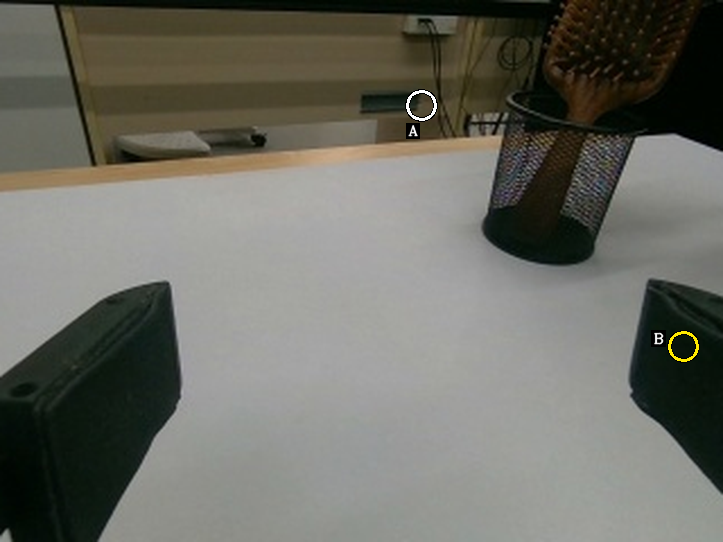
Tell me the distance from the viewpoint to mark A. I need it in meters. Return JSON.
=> {"result_m": 1.653}
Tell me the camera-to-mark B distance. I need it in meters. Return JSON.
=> {"result_m": 0.081}
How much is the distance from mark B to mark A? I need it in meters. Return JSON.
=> {"result_m": 1.680}
